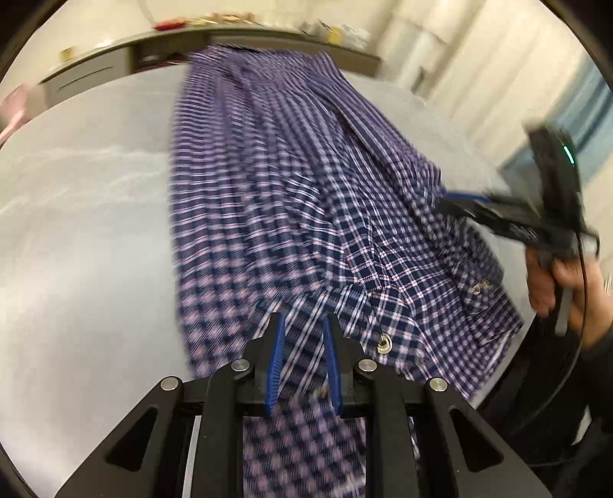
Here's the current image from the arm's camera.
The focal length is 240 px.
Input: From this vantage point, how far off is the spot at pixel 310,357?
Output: Roughly 11.7 cm.
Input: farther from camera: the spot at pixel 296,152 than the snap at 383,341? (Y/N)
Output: Y.
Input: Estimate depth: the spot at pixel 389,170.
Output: Roughly 20.9 cm.
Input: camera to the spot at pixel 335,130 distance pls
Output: Roughly 22.5 cm.
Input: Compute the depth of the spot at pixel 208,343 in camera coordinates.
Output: Roughly 10.7 cm.
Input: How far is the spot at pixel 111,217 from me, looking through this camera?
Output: Roughly 12.0 cm.
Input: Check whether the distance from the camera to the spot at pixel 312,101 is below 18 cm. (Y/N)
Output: N.
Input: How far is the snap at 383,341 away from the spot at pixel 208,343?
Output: Roughly 9.7 cm.
